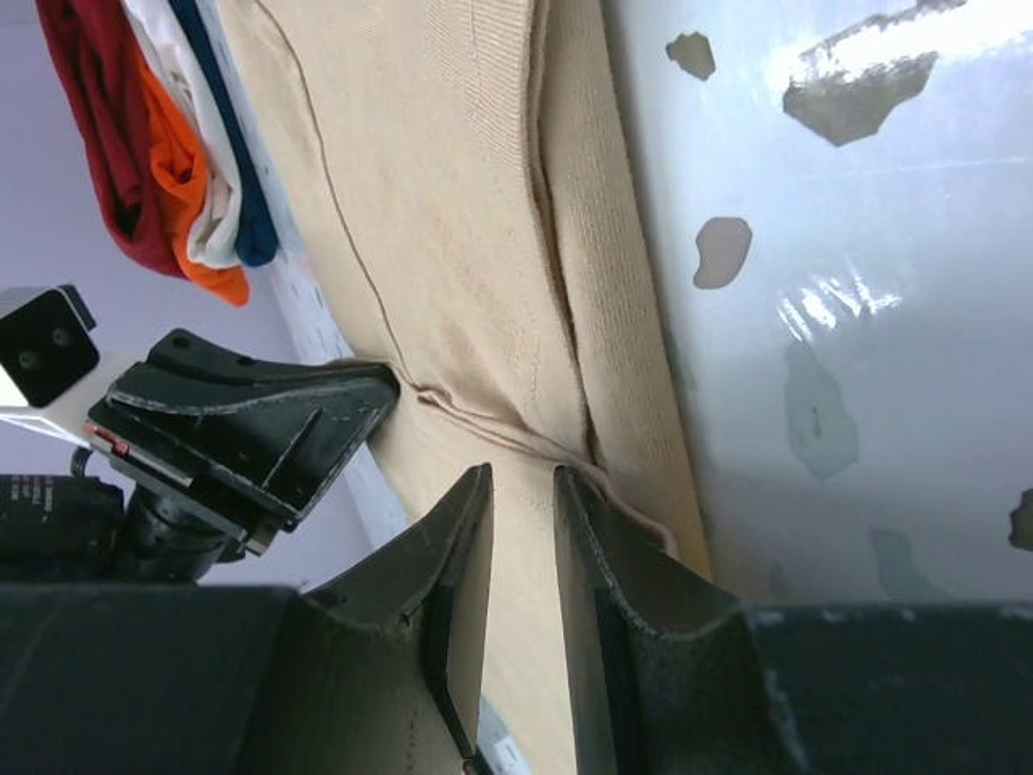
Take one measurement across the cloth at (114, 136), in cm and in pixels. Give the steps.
Physical size ≈ 4.6 cm
Edge pixels: (84, 146), (147, 126)
Size in pixels = √((147 - 84)² + (146 - 126)²) = 66 px
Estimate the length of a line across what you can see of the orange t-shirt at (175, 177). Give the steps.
Physical size ≈ 3.6 cm
Edge pixels: (156, 184), (207, 168)
Size in pixels = √((207 - 156)² + (184 - 168)²) = 53 px
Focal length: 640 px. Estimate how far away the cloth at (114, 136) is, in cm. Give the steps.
Distance from the camera = focal length × physical size / size in pixels = 640 × 4.6 / 66 = 44.6 cm
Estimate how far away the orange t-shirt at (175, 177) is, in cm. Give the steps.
Distance from the camera = focal length × physical size / size in pixels = 640 × 3.6 / 53 = 43.5 cm
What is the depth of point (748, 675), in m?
0.036
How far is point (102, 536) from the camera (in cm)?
30.8
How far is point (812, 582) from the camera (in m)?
0.097
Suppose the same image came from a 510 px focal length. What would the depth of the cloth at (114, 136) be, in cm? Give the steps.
Distance from the camera = focal length × physical size / size in pixels = 510 × 4.6 / 66 = 35.5 cm
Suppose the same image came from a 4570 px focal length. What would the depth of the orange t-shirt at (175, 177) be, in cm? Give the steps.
Distance from the camera = focal length × physical size / size in pixels = 4570 × 3.6 / 53 = 310.4 cm
